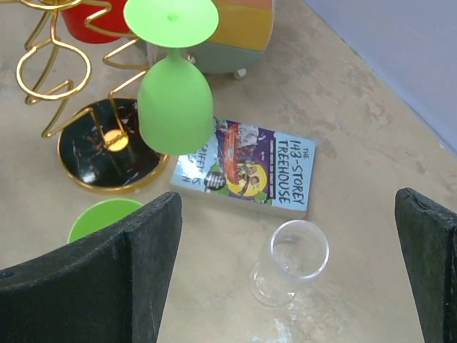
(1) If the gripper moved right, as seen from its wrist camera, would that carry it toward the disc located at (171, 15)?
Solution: no
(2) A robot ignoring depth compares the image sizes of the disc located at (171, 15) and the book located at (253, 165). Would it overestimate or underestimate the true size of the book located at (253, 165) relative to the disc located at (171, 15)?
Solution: underestimate
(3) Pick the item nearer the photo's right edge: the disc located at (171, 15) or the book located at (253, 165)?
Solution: the book
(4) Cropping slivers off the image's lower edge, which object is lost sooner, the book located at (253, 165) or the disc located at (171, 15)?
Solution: the book
